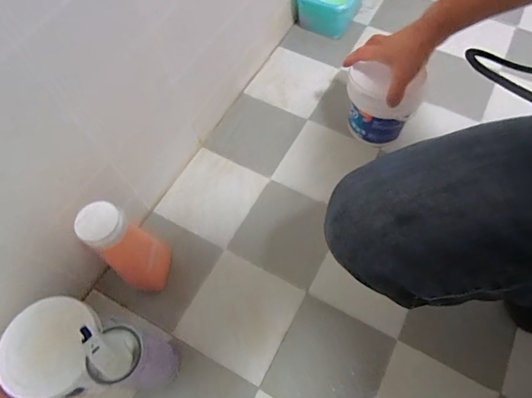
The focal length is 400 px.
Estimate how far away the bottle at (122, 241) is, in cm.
54.7
